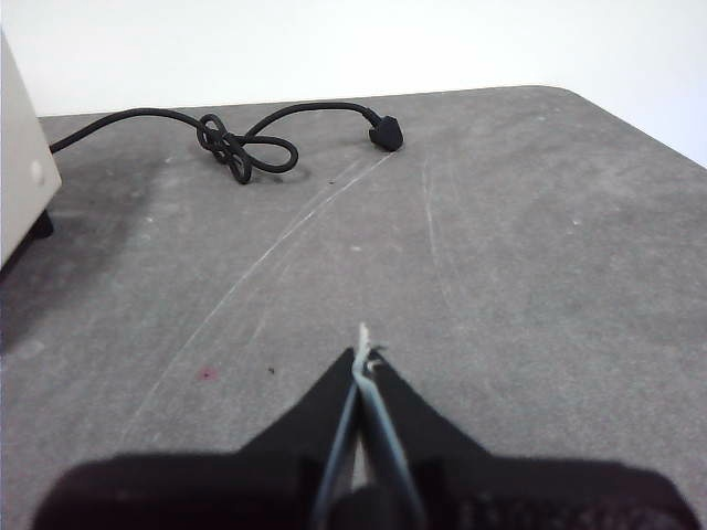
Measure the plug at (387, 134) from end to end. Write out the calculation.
Actual size ≈ 3.5 cm
Endpoints: (377, 123), (399, 147)
Size in pixels = √((399 - 377)² + (147 - 123)²) = 33 px
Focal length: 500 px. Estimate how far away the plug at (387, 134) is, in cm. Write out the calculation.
Distance = focal length · actual size / size in pixels = 500 · 3.5 / 33 = 53.0 cm
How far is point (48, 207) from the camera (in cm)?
45.6
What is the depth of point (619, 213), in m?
0.43
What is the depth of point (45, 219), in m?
0.41
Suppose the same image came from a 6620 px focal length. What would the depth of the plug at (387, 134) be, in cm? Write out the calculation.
Distance = focal length · actual size / size in pixels = 6620 · 3.5 / 33 = 702.1 cm
